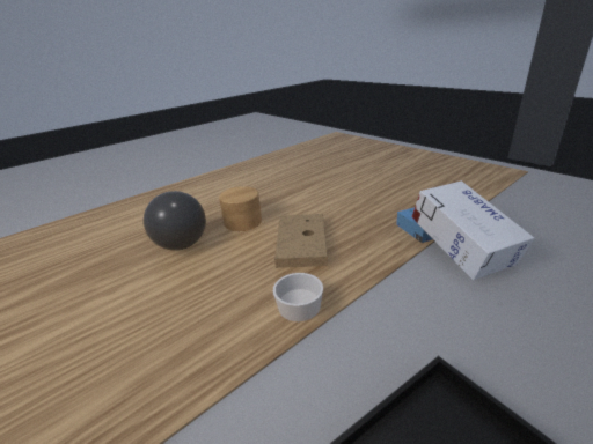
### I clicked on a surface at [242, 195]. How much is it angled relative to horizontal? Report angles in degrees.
2

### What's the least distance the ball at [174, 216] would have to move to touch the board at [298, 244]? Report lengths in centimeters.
7.0

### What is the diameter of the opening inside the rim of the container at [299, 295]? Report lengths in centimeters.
3.3

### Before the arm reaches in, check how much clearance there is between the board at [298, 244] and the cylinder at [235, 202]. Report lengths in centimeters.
2.2

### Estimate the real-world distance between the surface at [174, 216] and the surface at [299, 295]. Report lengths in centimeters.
13.2

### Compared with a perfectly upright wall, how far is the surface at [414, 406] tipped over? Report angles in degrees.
90

